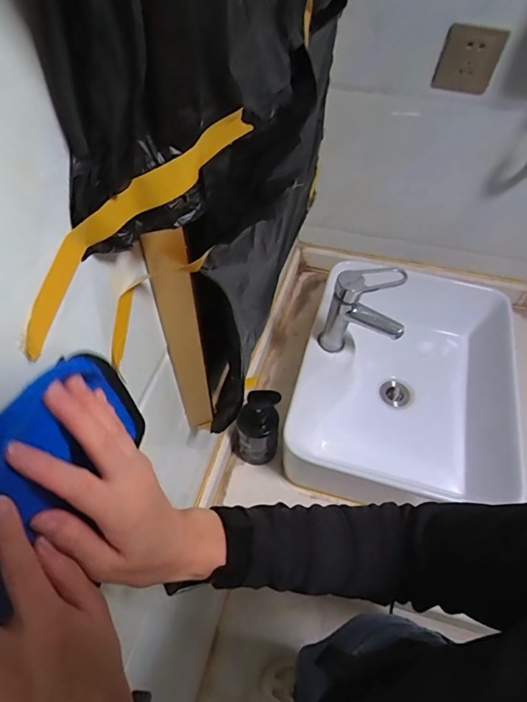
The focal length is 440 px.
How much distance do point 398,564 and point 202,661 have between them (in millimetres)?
929

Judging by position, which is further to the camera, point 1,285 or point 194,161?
point 194,161

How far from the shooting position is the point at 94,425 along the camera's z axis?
0.27 m

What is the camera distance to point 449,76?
0.71 meters

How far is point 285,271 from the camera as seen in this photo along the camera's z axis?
3.126 ft

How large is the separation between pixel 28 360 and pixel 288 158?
0.27 metres

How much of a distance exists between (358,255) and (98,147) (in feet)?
2.73

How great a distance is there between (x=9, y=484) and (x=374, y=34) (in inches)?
41.35

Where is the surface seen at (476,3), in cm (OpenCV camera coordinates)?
(31.6, -51.6, 64.6)

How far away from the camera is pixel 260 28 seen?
0.908ft

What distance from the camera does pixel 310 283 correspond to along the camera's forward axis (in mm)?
1016

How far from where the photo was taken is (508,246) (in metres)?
1.11

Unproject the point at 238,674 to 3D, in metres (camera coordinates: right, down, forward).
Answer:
(-0.060, 0.787, 1.060)

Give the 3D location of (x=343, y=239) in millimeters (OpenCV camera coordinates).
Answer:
(179, -249, 975)

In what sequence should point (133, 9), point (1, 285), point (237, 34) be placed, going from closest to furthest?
point (133, 9)
point (1, 285)
point (237, 34)

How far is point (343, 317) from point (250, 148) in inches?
15.42

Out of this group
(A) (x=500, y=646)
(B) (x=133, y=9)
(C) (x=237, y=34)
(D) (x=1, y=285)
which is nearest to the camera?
(B) (x=133, y=9)

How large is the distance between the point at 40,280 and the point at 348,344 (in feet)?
1.98

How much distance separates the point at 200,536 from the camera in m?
0.32

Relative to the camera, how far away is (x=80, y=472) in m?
0.25

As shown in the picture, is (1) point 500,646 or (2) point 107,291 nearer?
(2) point 107,291

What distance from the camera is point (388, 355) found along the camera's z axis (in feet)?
2.79

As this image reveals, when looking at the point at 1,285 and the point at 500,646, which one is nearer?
the point at 1,285
